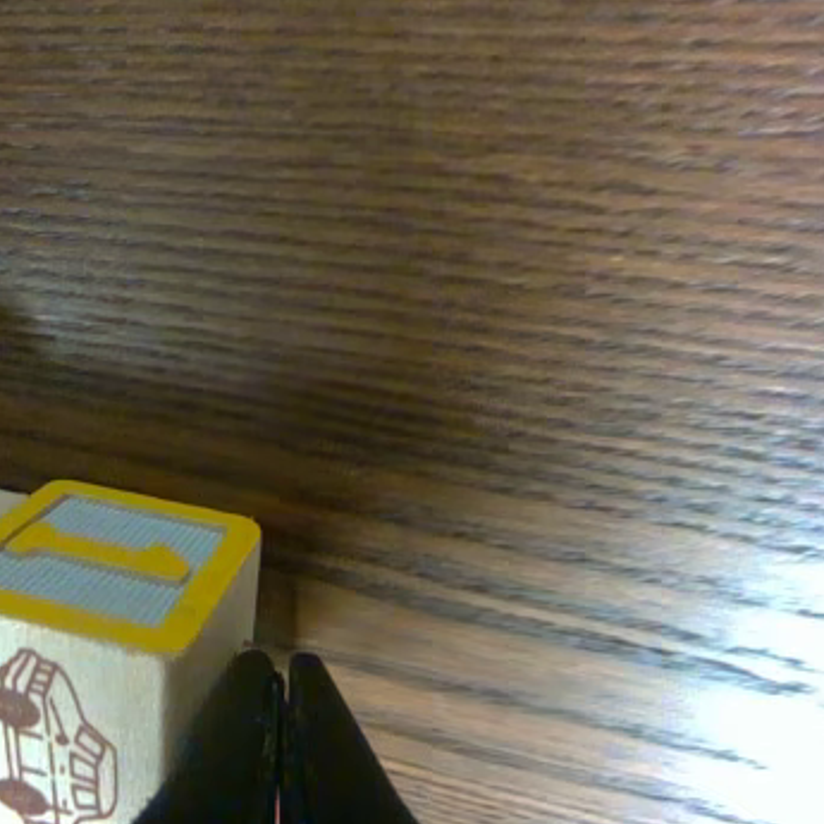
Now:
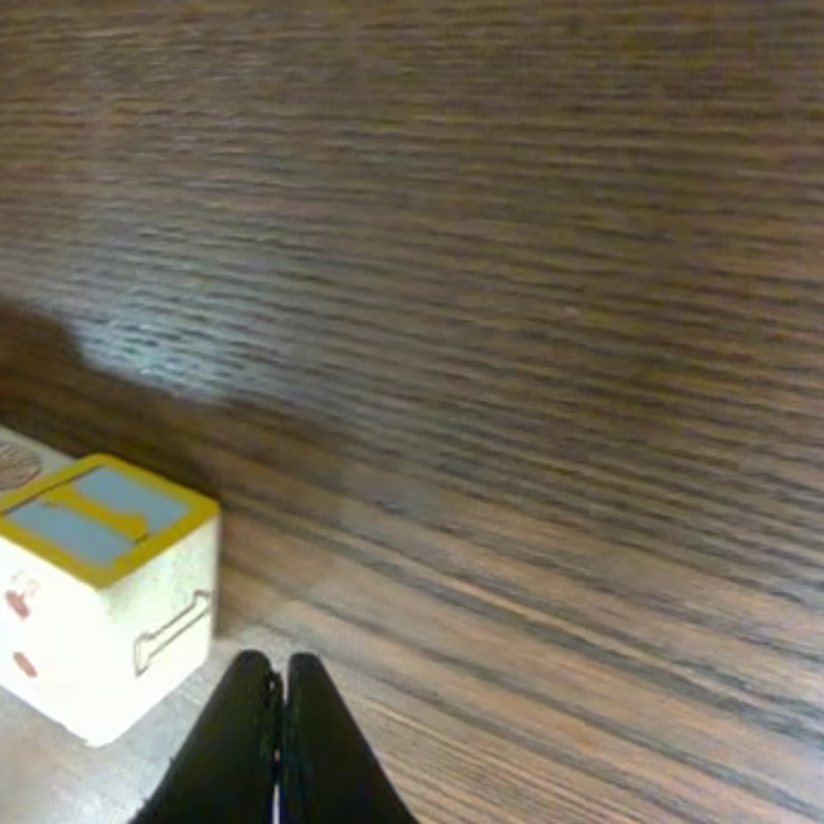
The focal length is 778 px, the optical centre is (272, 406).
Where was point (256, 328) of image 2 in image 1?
[202, 308]
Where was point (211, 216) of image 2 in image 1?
[136, 166]
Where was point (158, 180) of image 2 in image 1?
[58, 121]
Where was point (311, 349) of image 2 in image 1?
[279, 330]
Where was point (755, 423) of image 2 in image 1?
out of view
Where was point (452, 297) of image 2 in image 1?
[468, 252]
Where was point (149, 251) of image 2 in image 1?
[44, 218]
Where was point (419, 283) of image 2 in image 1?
[424, 237]
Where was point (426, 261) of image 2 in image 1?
[435, 209]
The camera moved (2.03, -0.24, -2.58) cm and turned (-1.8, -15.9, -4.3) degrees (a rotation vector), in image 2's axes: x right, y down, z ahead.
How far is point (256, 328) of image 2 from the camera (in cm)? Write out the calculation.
In image 1: (202, 308)
Lens distortion: small
Corrected for the turn = (202, 308) rotated by (1.8, 15.9, 4.3) degrees = (429, 284)
Parallax in x = 429 - 256 = 173 px
Pixels from centre = 429 - 272 = 157 px
Depth = (focal length × move right - pixels from centre × move ahead) / parallax = (778 × 2.03 - 157 × (-2.58)) / 173 = (1579.34 - (-405.06)) / 173 = 1984.4 / 173 = 11.5 cm
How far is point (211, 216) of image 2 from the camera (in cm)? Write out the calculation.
In image 1: (136, 166)
Lens distortion: small
Corrected for the turn = (136, 166) rotated by (1.8, 15.9, 4.3) degrees = (373, 139)
Parallax in x = 373 - 211 = 162 px
Pixels from centre = 373 - 272 = 101 px
Depth = (focal length × move right - pixels from centre × move ahead) / parallax = (778 × 2.03 - 101 × (-2.58)) / 162 = (1579.34 - (-260.58)) / 162 = 1839.92 / 162 = 11.4 cm
